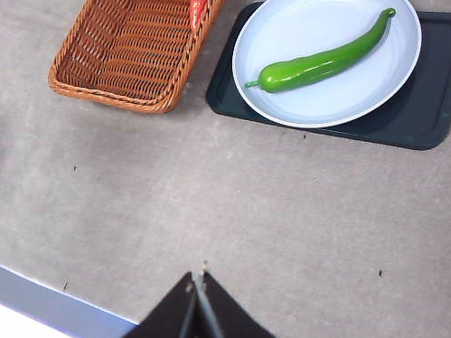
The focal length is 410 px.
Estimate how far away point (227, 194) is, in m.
0.458
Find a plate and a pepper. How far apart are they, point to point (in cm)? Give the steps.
Plate: pixel (298, 23), depth ≈ 49.6 cm
Pepper: pixel (319, 62), depth ≈ 43.8 cm
Difference in the image plane ≈ 6.7 cm
Depth difference = 49.6 − 43.8 = 5.8 cm
Straight-line distance = √(difference in the image plane² + depth difference²) = √(6.7² + 5.8²) = 8.9 cm
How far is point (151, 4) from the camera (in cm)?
57.7
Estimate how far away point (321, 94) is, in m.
0.455
